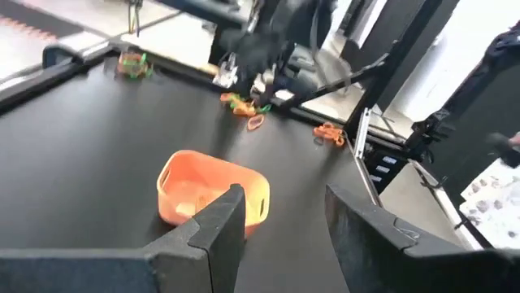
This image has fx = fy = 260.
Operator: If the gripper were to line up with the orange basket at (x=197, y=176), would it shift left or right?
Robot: left
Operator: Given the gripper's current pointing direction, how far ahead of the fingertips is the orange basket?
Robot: approximately 29.1 centimetres
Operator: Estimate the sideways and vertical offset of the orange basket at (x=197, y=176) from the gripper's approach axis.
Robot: 11.6 centimetres to the left; 13.2 centimetres down
